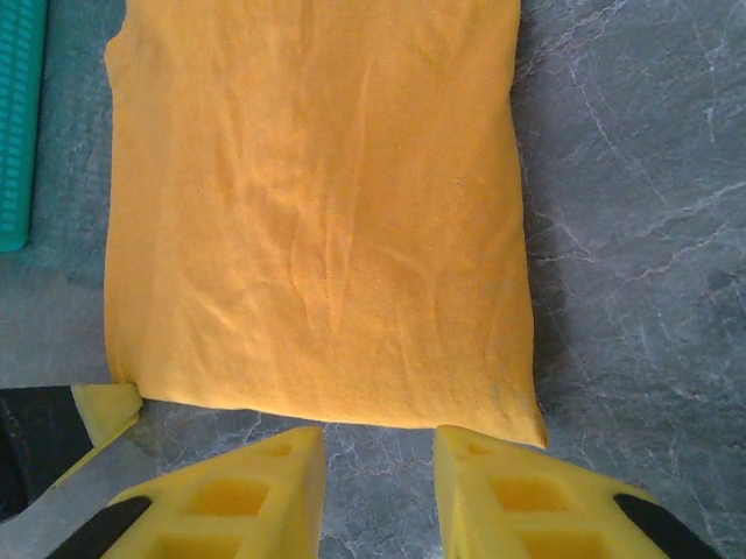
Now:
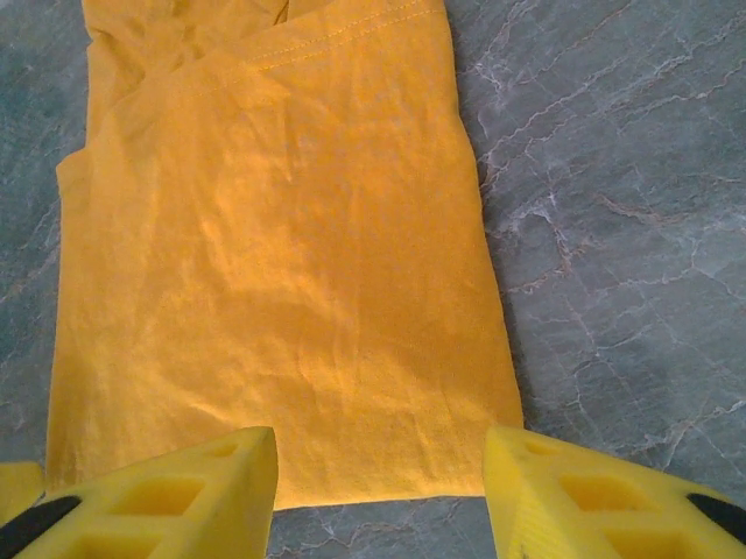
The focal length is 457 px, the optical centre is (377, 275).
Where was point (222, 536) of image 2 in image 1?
on the gripper
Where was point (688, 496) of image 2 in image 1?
on the gripper
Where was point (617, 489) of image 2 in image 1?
on the gripper
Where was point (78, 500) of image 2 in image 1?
on the gripper
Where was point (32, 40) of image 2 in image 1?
out of view
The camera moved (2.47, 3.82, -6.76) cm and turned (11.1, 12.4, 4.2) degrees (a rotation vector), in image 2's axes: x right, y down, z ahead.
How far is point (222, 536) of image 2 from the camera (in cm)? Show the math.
In image 1: it moves with the camera, so can't triangulate
Depth by eye ≈ 6.0 cm
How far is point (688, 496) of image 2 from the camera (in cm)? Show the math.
In image 1: it moves with the camera, so can't triangulate
Depth by eye ≈ 6.1 cm
